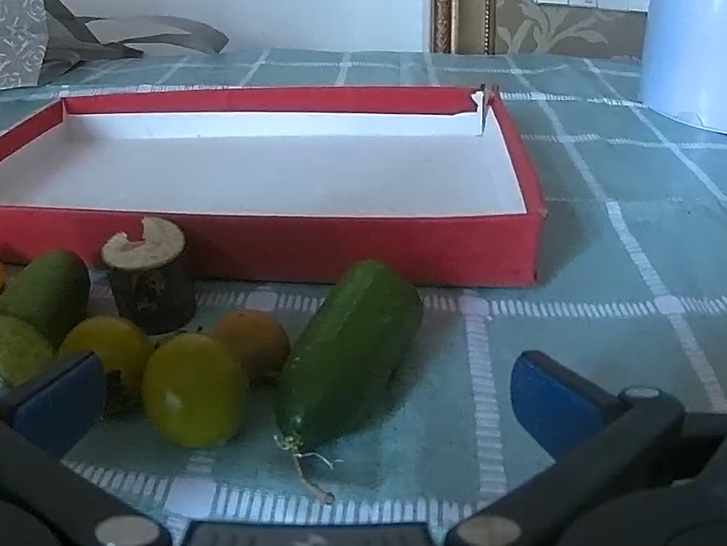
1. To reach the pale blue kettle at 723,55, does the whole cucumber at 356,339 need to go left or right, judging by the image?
right
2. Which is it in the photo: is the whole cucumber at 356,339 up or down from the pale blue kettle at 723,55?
down
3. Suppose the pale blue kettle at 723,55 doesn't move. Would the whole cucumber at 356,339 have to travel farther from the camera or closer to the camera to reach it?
farther
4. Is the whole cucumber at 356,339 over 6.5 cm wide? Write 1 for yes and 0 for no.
0
